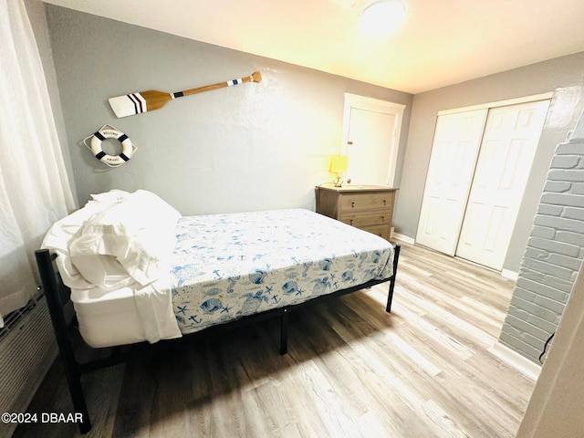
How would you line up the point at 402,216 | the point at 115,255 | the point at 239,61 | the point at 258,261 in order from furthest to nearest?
the point at 402,216 > the point at 239,61 > the point at 258,261 > the point at 115,255

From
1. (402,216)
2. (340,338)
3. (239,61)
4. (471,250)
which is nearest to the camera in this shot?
(340,338)

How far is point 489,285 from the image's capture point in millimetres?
2504

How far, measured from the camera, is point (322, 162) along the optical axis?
3.10 meters

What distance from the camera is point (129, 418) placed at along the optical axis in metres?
1.10

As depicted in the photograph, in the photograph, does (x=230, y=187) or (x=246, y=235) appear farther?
(x=230, y=187)

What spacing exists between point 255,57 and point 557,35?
2664 millimetres

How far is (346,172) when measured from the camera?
3.38 meters

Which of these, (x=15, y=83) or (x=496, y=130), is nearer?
(x=15, y=83)

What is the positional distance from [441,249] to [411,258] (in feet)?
2.06

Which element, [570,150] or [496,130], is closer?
[570,150]

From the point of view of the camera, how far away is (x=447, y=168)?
322cm

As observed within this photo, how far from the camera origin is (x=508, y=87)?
100 inches

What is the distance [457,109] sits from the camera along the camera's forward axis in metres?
3.01

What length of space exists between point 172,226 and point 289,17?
6.28ft

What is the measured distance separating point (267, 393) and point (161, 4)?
2.75 m

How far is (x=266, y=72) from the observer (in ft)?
8.29

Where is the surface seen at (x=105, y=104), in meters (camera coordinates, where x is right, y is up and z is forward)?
(-1.65, 1.01, 1.97)

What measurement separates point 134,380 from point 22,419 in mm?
433

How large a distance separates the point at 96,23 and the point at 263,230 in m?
2.20

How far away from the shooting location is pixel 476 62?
7.78 feet

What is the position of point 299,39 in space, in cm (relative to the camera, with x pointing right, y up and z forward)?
(7, 168, 209)

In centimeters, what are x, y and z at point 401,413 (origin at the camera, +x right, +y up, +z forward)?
(57, -102, 117)
